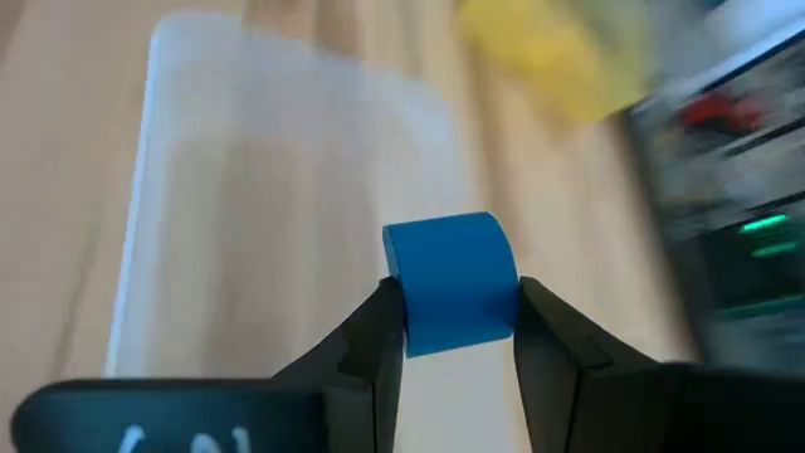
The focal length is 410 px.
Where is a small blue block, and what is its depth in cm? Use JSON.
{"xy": [448, 252], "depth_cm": 11.3}
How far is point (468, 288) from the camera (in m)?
0.110
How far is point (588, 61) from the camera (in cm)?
37.3
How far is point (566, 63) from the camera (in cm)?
38.0
